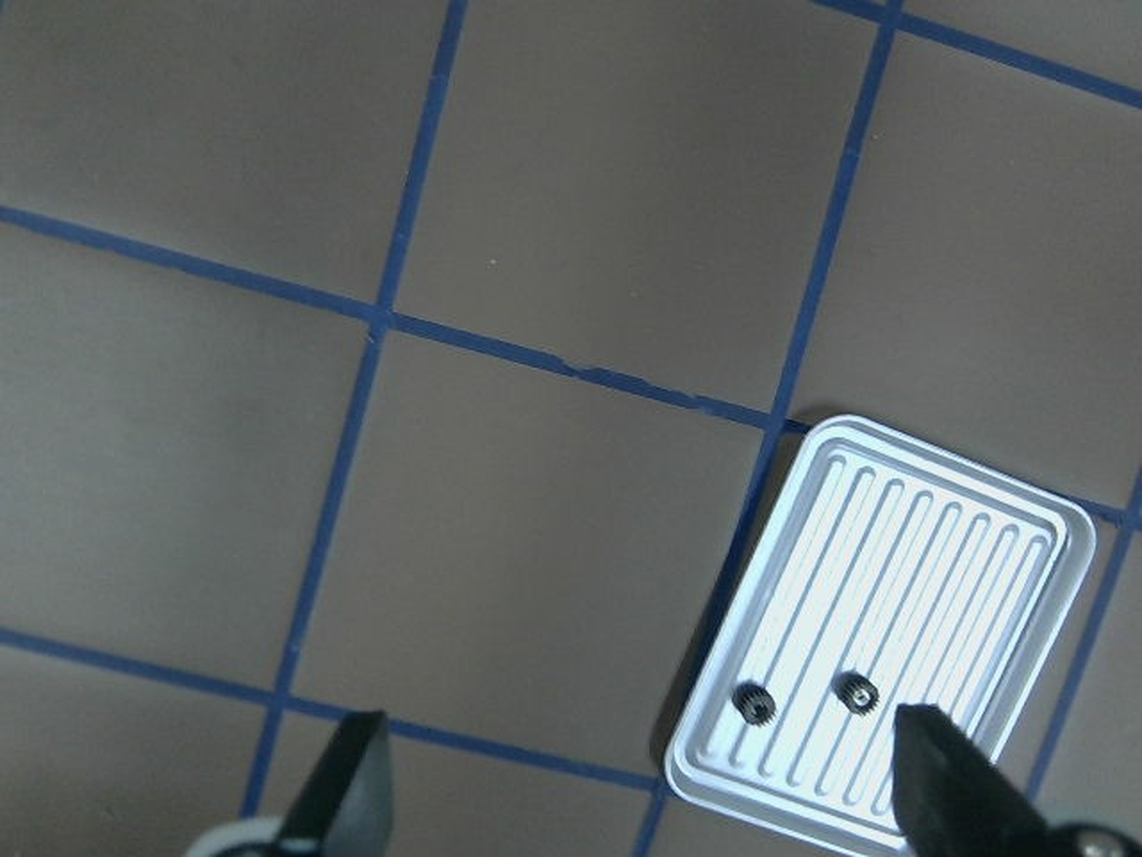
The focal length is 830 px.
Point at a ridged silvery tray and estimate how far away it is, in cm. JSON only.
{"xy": [918, 572], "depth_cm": 50.8}
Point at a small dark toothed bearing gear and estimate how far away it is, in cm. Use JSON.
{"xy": [755, 704], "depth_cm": 49.9}
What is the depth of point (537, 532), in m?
0.492
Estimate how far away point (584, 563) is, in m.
0.496
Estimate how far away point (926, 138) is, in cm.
47.5
